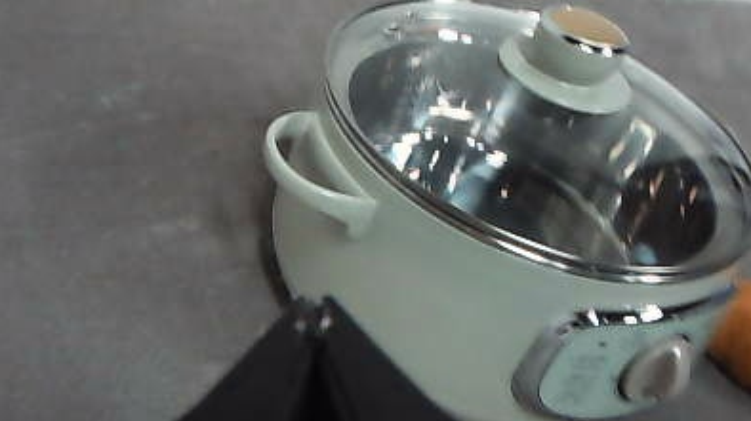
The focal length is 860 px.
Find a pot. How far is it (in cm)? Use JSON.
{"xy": [517, 206], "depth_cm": 55.9}
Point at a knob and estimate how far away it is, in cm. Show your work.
Pixel: (656, 374)
Endpoints: (626, 368), (690, 368)
Size in the image = 690 - 626 = 64 px
Physical size: about 3.0 cm
Distance from the camera = focal length * physical size / size in the image = 860 * 3.0 / 64 = 40.3 cm
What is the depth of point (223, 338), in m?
0.467
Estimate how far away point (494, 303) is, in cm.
38.1
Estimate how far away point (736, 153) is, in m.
0.489
